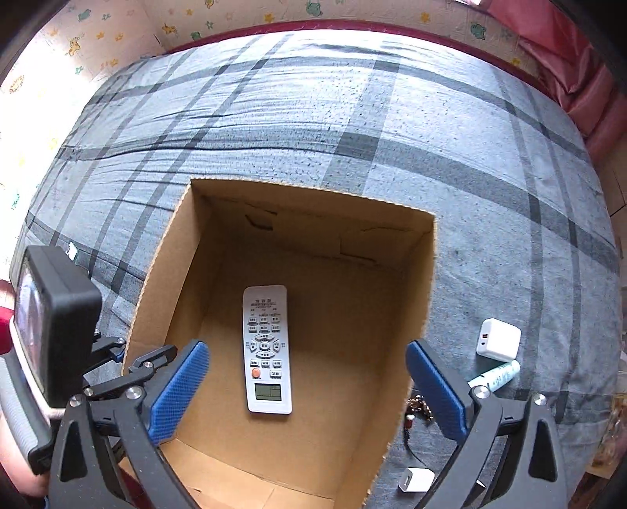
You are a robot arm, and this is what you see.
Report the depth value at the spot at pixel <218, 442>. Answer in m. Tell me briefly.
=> The depth is 0.218 m.
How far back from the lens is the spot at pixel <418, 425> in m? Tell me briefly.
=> Depth: 0.203 m.
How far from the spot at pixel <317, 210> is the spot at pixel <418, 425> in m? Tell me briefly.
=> The distance is about 0.243 m.
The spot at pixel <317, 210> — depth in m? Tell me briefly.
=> Estimated at 0.191 m.
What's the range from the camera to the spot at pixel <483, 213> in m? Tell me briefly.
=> Somewhere near 0.259 m.
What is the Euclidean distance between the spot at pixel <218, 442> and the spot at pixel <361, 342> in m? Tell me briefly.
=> roughly 0.207 m
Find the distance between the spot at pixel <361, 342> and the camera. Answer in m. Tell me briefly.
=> I'd estimate 0.239 m.
